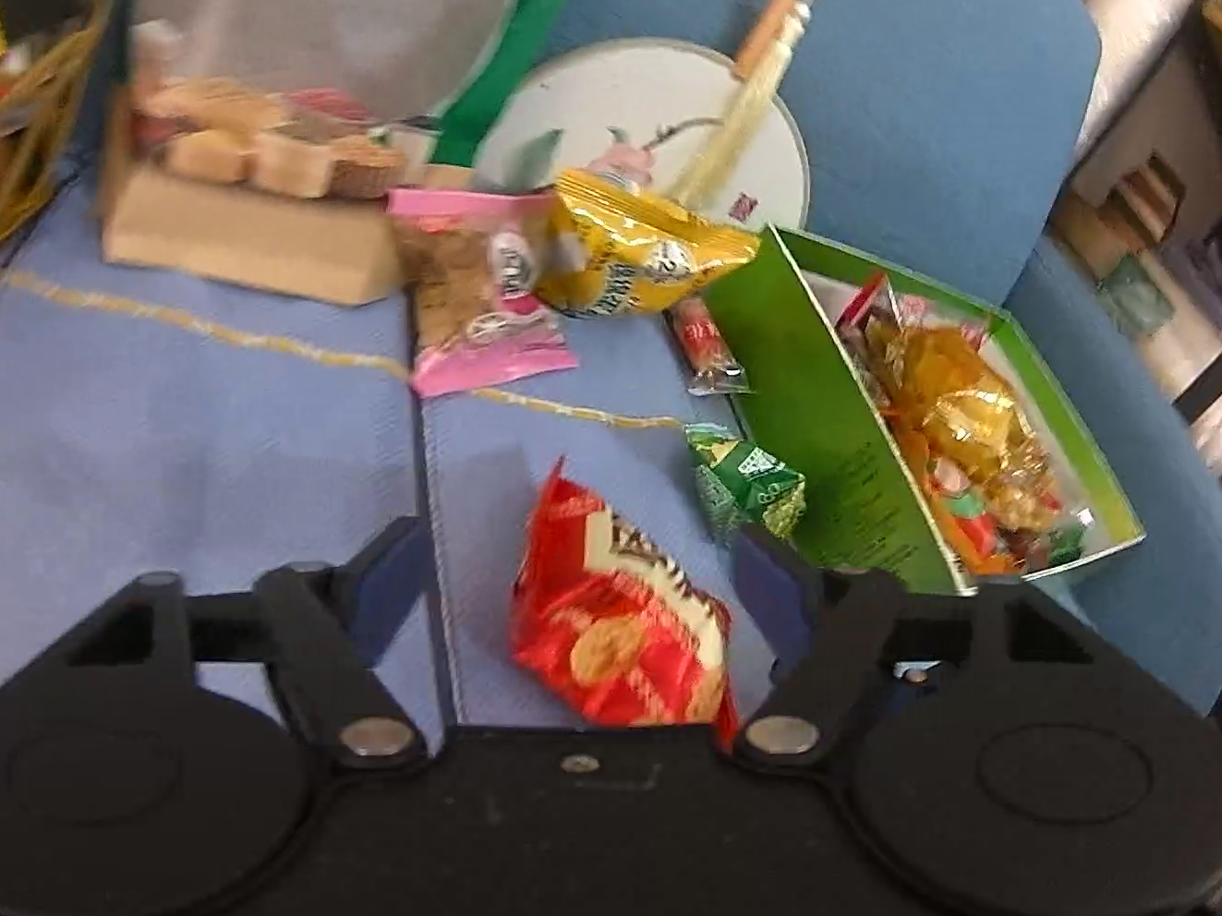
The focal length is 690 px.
- After rotating the image 180 degrees, would the small green pea packet seen at 746,484 be shown higher than the yellow packet seen at 635,258?
- yes
- Hit the green box seen at 848,479 sideways toward the farthest side edge of the frame. Which way is that, right or left?
- left
